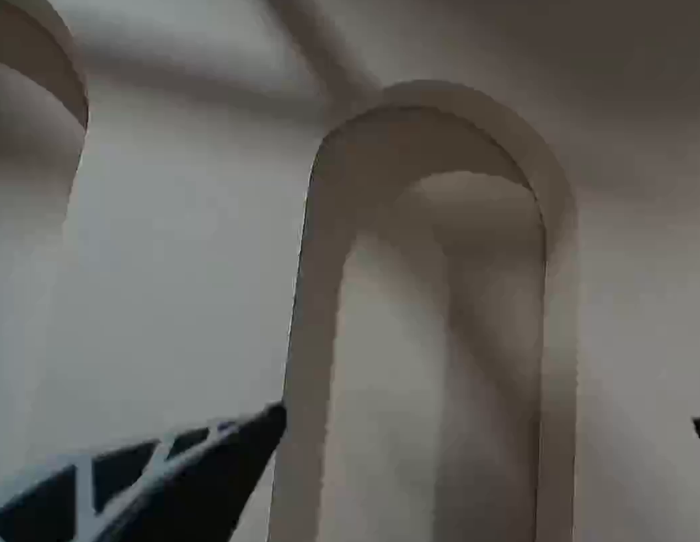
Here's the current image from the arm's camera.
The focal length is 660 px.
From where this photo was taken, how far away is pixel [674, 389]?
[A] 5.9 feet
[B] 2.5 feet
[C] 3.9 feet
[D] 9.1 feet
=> A
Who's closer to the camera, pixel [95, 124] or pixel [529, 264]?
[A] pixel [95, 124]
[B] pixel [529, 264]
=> A
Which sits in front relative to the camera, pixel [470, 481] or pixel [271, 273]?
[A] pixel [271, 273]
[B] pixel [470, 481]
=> A
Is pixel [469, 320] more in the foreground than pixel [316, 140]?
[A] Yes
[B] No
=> B
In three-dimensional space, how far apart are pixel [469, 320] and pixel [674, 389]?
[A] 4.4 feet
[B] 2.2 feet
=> B
